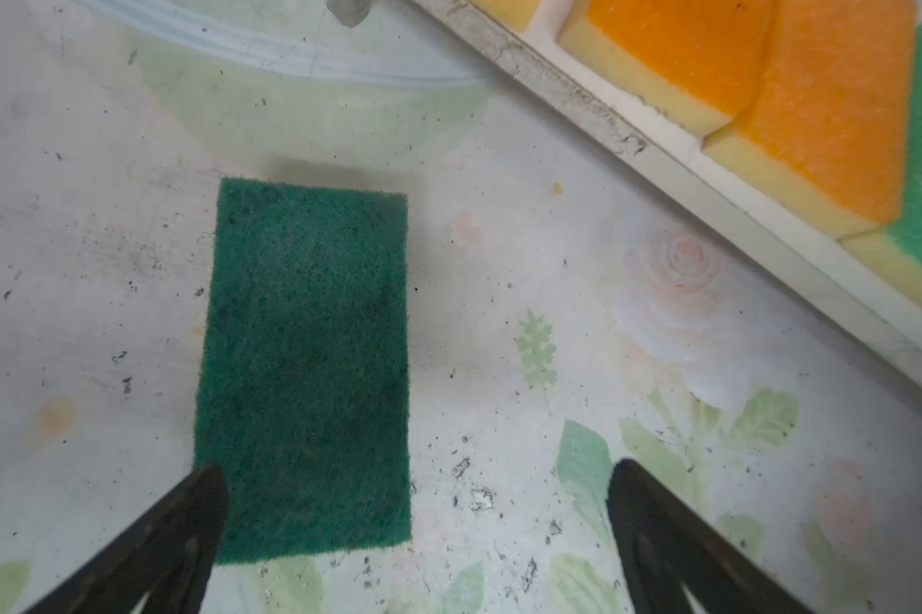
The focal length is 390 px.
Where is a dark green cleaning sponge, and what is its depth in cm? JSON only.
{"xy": [303, 368], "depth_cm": 13.3}
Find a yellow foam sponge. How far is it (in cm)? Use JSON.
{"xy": [814, 144], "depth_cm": 14.9}
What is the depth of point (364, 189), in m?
0.193
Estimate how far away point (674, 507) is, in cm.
7.6
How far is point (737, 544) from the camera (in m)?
0.200
